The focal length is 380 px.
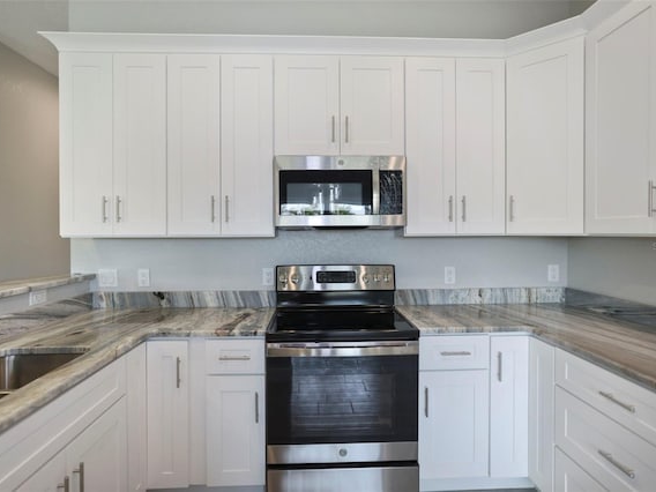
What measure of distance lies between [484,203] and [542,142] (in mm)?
453

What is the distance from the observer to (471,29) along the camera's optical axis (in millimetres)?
2612

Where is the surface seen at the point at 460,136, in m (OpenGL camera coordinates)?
(0.79, 0.65, -2.28)

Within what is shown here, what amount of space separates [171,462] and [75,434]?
77 cm

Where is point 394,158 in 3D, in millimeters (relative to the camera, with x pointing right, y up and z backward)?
(382, 502, -2201)

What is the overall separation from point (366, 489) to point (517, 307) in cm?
142

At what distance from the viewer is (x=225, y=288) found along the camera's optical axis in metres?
2.52

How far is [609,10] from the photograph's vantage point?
1855 mm

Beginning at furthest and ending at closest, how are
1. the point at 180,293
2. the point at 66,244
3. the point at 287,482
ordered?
1. the point at 66,244
2. the point at 180,293
3. the point at 287,482

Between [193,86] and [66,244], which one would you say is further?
[66,244]

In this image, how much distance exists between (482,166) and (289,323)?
146cm

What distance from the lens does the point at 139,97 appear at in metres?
2.17

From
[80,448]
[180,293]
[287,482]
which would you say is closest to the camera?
[80,448]

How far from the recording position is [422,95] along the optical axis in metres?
2.26

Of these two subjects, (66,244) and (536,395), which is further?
(66,244)

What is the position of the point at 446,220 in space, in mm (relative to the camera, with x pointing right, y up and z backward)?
(708, 156, -2292)

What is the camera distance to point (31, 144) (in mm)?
3465

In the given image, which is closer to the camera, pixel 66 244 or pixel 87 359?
pixel 87 359

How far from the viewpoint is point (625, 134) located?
5.86 feet

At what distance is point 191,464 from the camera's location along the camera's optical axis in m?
1.88

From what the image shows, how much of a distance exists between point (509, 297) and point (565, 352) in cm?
95

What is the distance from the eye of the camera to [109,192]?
2176 mm

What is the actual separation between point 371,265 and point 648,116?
1.53m
